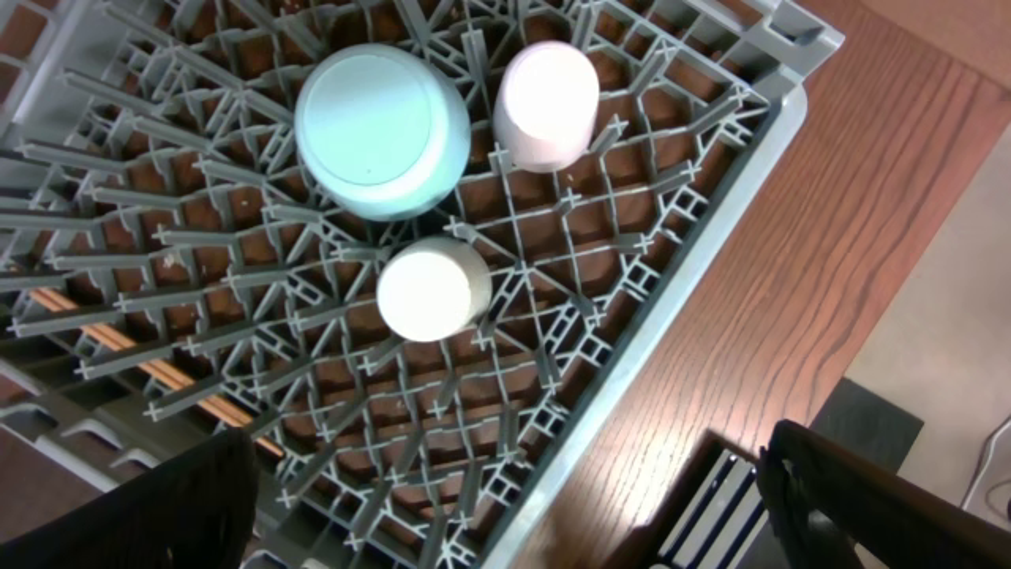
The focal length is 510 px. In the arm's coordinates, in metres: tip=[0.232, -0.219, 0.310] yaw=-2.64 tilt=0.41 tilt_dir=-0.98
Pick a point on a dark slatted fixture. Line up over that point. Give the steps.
Dark slatted fixture: at (743, 506)
Where the gripper would land: (516, 316)
Offset right in the picture ≈ 0.186 m
Offset up in the picture ≈ -0.153 m
Picture right, in the arm's axes = (cos(yaw), sin(yaw)) = (cos(-2.64), sin(-2.64)) = (-0.877, -0.481)
Picture up, in the arm's axes = (-sin(yaw), cos(yaw)) = (0.481, -0.877)
Move = offset right · picture right + offset up · picture up = 0.186 · (-0.877, -0.481) + (-0.153) · (0.481, -0.877) = (-0.237, 0.045) m
Target = tip + move = (0.232, -0.219) + (-0.237, 0.045) = (-0.005, -0.174) m
Length of the move = √((-0.237)² + 0.045²) = 0.241 m
Lined up before the move (within 0.02 m)? 0.241 ≥ 0.02, so no
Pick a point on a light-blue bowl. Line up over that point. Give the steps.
Light-blue bowl: at (383, 130)
Where the gripper would land: (516, 316)
Offset right in the picture ≈ -0.083 m
Offset up in the picture ≈ 0.123 m
Picture right, in the arm's axes = (cos(yaw), sin(yaw)) = (cos(-2.64), sin(-2.64)) = (-0.877, -0.481)
Picture up, in the arm's axes = (-sin(yaw), cos(yaw)) = (0.481, -0.877)
Move = offset right · picture right + offset up · picture up = -0.083 · (-0.877, -0.481) + 0.123 · (0.481, -0.877) = (0.132, -0.068) m
Target = tip + move = (0.232, -0.219) + (0.132, -0.068) = (0.364, -0.287) m
Length of the move = √(0.132² + (-0.068)²) = 0.148 m
Lined up before the move (within 0.02 m)? 0.148 ≥ 0.02, so no
